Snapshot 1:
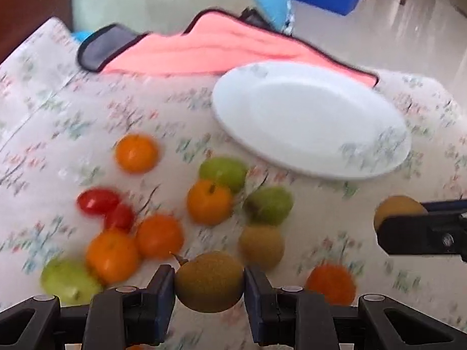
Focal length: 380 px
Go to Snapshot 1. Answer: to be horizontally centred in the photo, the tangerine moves right.
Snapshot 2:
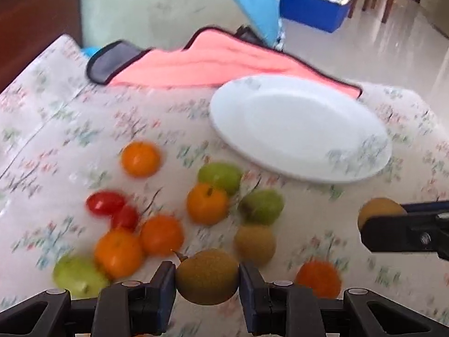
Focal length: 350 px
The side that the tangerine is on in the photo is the left.
